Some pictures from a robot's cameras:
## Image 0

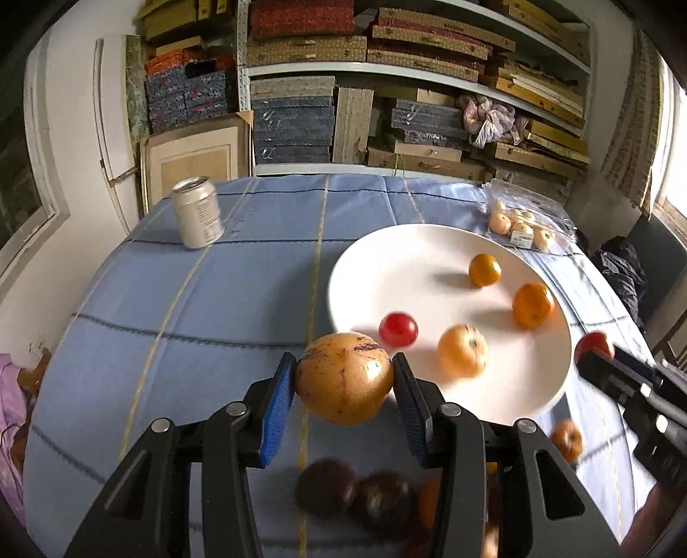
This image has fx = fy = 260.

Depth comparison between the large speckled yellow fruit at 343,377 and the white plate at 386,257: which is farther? the white plate
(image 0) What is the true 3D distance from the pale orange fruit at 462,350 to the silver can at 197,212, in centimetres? 33.3 cm
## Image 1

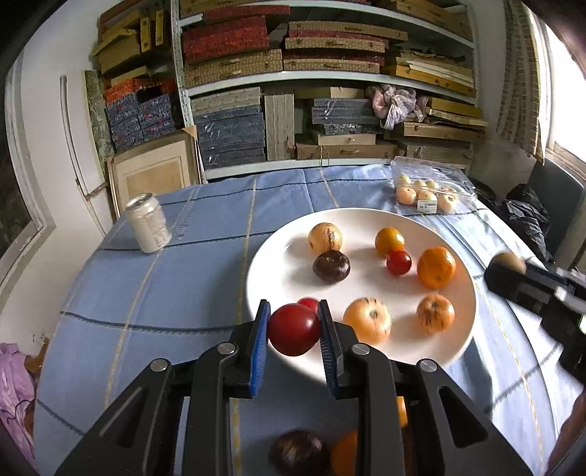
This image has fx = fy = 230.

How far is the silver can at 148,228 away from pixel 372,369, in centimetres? 36.2 cm
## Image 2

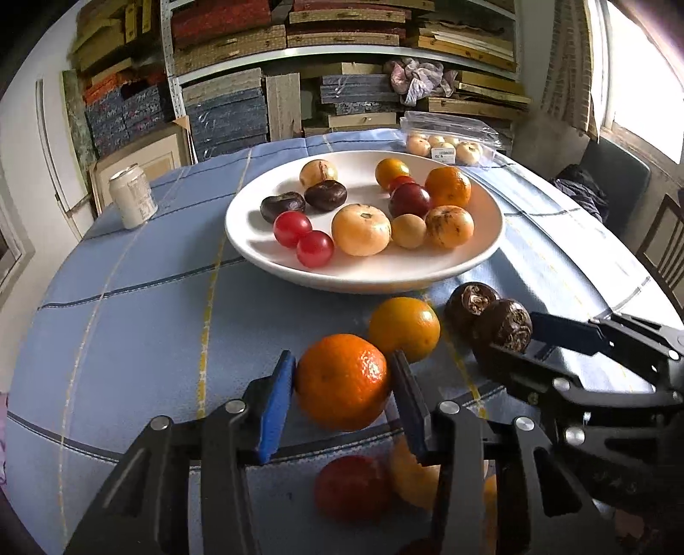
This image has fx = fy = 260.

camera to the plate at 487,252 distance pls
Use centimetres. 15.6 cm
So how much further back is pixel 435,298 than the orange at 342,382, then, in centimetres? 7.9 cm
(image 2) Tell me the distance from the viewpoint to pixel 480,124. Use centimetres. 36.0 cm
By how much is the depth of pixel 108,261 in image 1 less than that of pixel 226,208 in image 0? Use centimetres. 9.7 cm
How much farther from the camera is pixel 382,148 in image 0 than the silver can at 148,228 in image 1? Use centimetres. 86.3 cm
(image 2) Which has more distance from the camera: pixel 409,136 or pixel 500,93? pixel 500,93
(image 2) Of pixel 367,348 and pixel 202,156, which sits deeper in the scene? pixel 202,156
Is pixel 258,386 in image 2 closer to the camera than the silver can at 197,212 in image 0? yes
